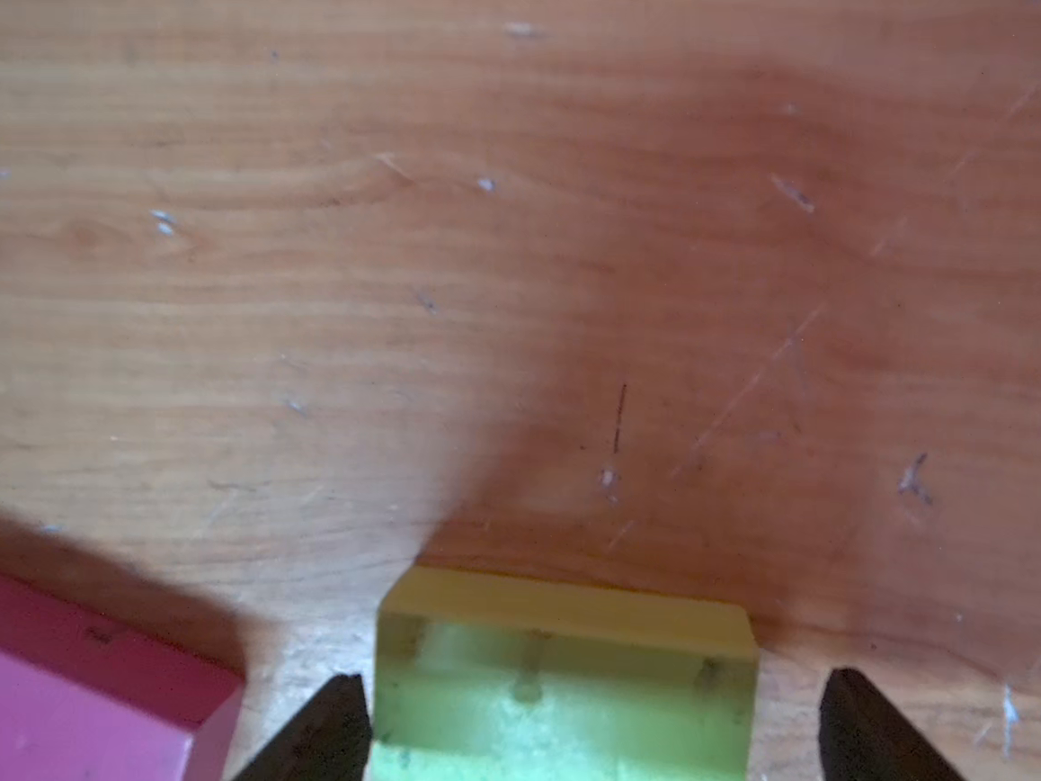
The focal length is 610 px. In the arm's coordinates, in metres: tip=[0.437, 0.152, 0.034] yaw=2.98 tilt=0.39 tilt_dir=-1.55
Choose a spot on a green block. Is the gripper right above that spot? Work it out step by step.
Green block: at (555, 702)
Spot straight below the gripper: (603, 711)
Gap right in the picture ≈ -0.007 m
Gap up in the picture ≈ 0.004 m
Picture right, in the arm's axes = (cos(yaw), sin(yaw)) = (cos(2.98), sin(2.98)) = (-0.987, 0.161)
Picture up, in the arm's axes = (-sin(yaw), cos(yaw)) = (-0.161, -0.987)
Move = gap right × picture right + gap up × picture up = -0.007 × (-0.987, 0.161) + 0.004 × (-0.161, -0.987) = (0.006, -0.005) m
Target = tip + move = (0.437, 0.152) + (0.006, -0.005) = (0.443, 0.147) m
Length of the move = √(0.006² + (-0.005)²) = 0.008 m
Lined up (within 0.02 m)? 0.008 < 0.02, so yes
